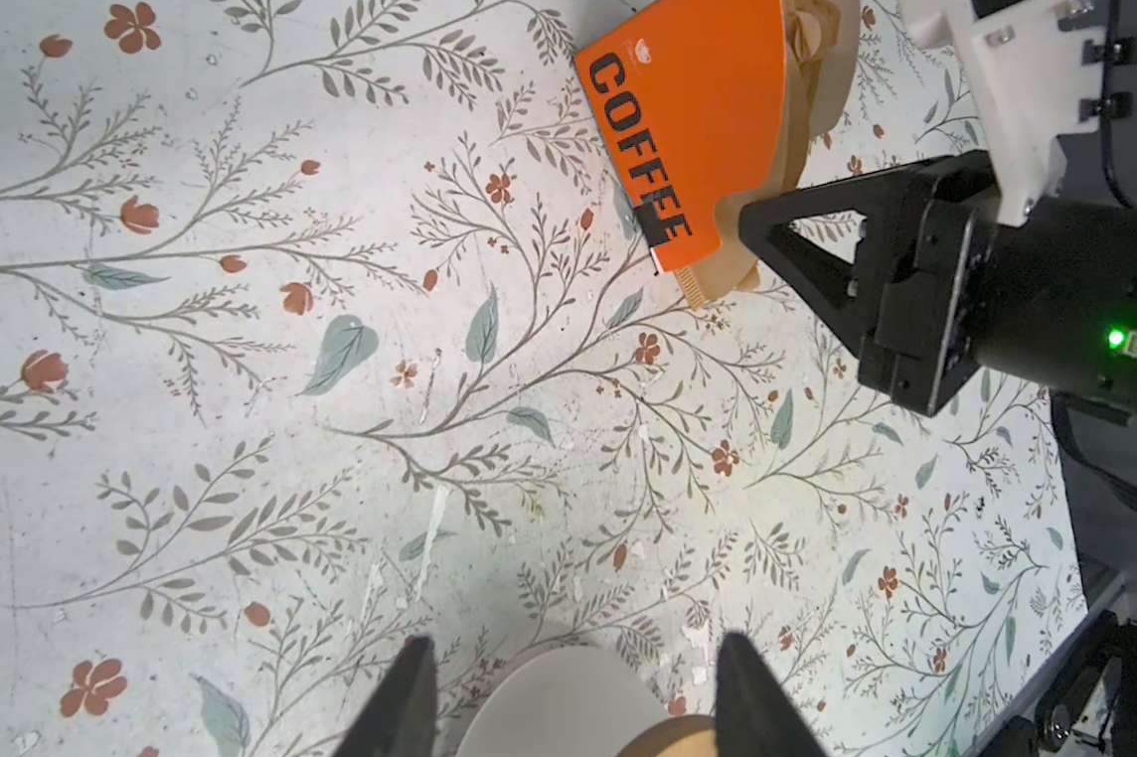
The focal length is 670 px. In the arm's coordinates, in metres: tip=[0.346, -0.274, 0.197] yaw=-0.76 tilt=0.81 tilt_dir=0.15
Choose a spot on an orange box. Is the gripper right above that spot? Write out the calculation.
Orange box: at (693, 109)
Going straight down, the gripper lands at: (299, 507)
Error right in the image ≈ 0.138 m
Error up in the image ≈ 0.149 m
Image right, in the arm's axes = (cos(yaw), sin(yaw)) = (cos(-0.76), sin(-0.76)) = (0.725, -0.689)
Image up, in the arm's axes = (-sin(yaw), cos(yaw)) = (0.689, 0.725)
Move = error right · image right + error up · image up = 0.138 · (0.725, -0.689) + 0.149 · (0.689, 0.725) = (0.203, 0.013) m
Goal = tip + move = (0.346, -0.274) + (0.203, 0.013) = (0.549, -0.261) m
Length of the move = √(0.203² + 0.013²) = 0.203 m
Lined up (within 0.02 m)? 0.203 ≥ 0.02, so no
